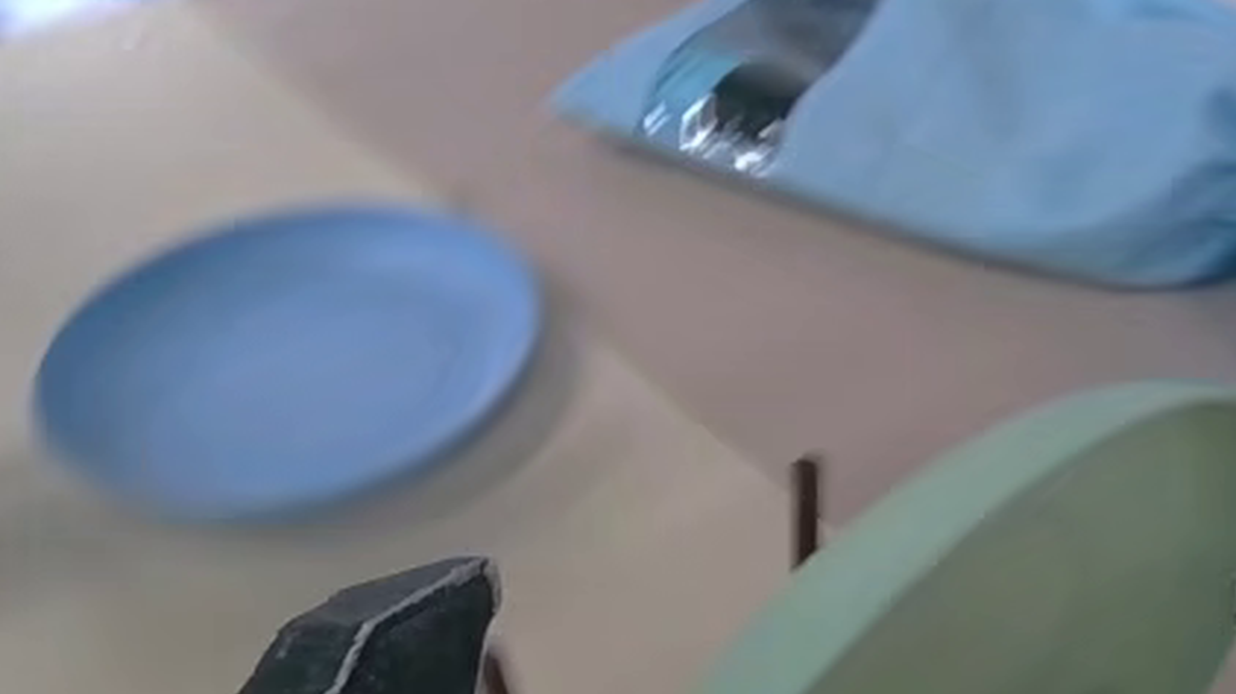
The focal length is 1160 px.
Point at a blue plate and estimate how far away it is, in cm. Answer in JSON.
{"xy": [288, 355], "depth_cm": 46.8}
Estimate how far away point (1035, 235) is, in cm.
49.2
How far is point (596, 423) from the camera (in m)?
0.445
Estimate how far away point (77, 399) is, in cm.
42.9
